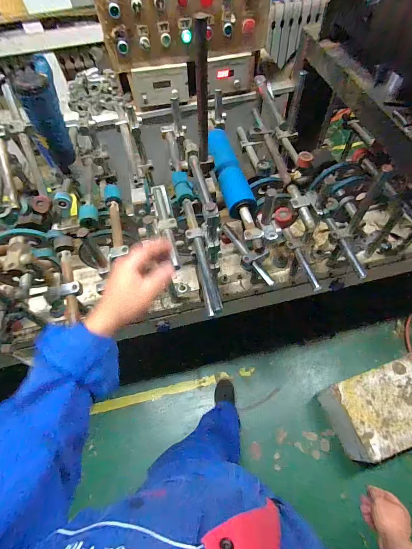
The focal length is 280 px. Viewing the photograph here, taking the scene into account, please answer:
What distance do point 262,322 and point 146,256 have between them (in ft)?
4.138

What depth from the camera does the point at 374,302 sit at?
1519mm

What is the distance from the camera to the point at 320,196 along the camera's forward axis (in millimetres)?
1035

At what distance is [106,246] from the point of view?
2.331 ft

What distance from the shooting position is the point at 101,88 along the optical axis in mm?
1061

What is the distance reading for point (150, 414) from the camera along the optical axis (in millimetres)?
1441

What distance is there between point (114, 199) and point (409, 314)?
1.605 metres

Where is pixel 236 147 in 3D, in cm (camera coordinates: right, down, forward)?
(12.4, -51.5, 113.2)

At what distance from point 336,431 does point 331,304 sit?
61.7 cm

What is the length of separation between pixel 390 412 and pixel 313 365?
15.41 inches

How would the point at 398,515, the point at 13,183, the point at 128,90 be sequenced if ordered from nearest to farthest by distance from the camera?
1. the point at 398,515
2. the point at 13,183
3. the point at 128,90

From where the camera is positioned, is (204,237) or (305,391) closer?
(204,237)

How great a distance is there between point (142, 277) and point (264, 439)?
4.407 ft

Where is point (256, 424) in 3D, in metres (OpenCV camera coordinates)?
(0.260, 0.770, 1.437)

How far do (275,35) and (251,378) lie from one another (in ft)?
5.037

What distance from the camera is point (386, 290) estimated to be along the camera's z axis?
58.70 inches

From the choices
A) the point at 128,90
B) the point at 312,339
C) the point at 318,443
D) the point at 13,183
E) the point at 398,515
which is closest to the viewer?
the point at 398,515

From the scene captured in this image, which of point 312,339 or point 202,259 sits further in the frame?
point 312,339

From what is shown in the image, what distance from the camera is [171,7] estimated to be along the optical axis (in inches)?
31.32

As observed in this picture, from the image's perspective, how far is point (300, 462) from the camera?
4.367 ft

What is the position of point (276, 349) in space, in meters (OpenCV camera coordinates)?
(0.389, 0.412, 1.536)

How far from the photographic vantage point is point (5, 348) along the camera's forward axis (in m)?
0.766

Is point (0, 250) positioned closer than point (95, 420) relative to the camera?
Yes
